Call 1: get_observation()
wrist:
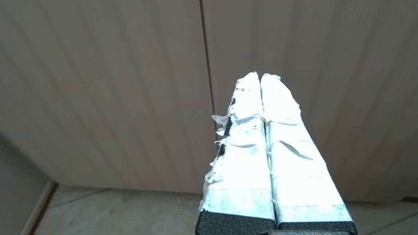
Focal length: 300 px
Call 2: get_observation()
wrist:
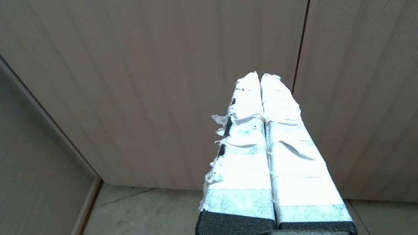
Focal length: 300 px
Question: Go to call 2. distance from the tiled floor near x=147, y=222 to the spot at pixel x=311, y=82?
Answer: Approximately 0.563 meters

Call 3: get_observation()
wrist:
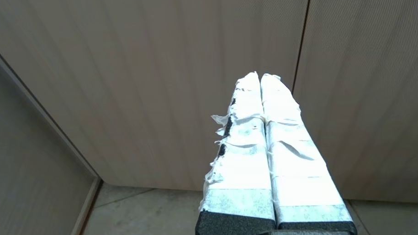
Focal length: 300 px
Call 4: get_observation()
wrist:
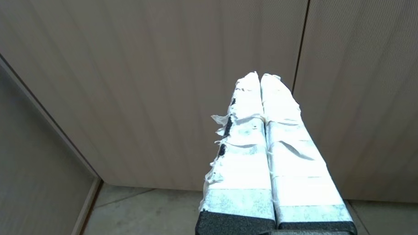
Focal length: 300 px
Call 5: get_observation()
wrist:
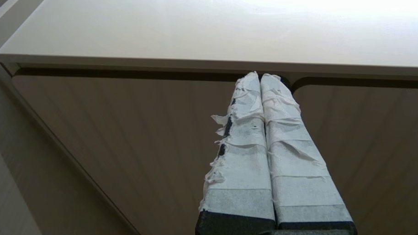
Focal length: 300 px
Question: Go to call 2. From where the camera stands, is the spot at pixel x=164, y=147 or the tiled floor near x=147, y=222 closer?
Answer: The spot at pixel x=164, y=147

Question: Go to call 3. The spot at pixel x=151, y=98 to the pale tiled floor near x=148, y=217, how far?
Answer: Approximately 0.412 meters

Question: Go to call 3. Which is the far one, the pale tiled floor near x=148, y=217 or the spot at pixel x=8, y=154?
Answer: The pale tiled floor near x=148, y=217

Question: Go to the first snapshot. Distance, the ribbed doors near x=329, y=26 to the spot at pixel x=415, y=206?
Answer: Approximately 0.647 meters

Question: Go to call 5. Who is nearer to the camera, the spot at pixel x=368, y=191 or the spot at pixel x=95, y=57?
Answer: The spot at pixel x=95, y=57

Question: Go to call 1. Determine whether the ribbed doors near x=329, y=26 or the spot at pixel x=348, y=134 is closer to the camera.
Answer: The ribbed doors near x=329, y=26

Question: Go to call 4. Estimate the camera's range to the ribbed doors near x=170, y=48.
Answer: Approximately 0.398 meters

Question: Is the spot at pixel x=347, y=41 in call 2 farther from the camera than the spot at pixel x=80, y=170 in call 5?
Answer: No

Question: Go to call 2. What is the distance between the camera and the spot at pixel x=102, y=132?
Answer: Approximately 0.595 meters

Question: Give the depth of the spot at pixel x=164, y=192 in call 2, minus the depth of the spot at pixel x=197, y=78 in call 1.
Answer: 0.389 meters

